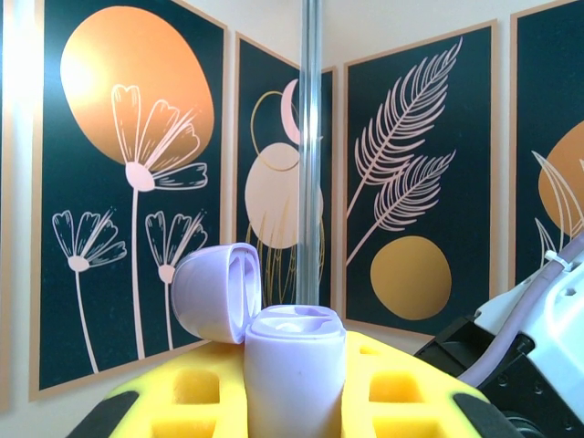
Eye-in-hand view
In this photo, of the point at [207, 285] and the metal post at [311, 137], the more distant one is the metal post at [311, 137].
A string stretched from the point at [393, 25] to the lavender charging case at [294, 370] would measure 89.8cm.
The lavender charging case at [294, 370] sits 6.3cm from the camera.
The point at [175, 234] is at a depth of 63.6cm.
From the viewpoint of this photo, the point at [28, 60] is 46.1cm away.
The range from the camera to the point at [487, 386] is 17.3cm.
